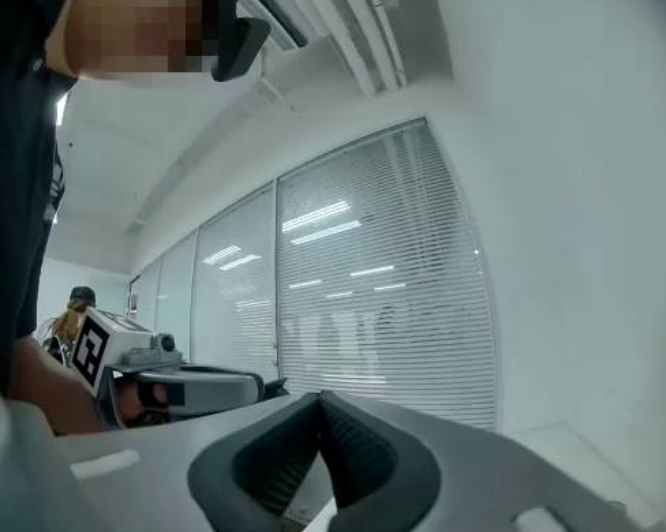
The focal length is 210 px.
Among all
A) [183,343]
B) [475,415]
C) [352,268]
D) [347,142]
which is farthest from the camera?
[183,343]

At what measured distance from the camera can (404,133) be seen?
1.179m

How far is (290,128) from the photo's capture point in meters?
1.699

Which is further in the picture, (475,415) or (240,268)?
(240,268)

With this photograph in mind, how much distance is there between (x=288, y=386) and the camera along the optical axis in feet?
3.531

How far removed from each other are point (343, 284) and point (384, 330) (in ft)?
1.066

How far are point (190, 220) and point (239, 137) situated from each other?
3.853 feet

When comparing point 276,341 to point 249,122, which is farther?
point 249,122

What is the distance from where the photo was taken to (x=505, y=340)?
0.691 m

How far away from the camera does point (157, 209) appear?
10.519 feet

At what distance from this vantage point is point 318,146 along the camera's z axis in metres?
1.451

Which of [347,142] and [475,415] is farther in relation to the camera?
[347,142]

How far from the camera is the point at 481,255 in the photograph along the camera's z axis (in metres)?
0.833

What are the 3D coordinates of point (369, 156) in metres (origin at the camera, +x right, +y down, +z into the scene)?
(0.234, -0.702, 1.249)

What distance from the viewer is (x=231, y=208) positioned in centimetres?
180.6

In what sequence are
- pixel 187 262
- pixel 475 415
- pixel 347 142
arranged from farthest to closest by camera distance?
pixel 187 262
pixel 347 142
pixel 475 415

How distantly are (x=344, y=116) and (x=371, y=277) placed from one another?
1273mm

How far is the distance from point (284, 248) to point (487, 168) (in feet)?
4.158

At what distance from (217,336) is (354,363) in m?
1.169

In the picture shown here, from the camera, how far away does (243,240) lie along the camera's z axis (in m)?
1.581

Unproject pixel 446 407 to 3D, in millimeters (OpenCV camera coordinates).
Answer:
(502, 591, 707)

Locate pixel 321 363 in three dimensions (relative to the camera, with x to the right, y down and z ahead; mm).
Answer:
(-59, 526, 1032)

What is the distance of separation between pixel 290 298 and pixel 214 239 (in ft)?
3.791
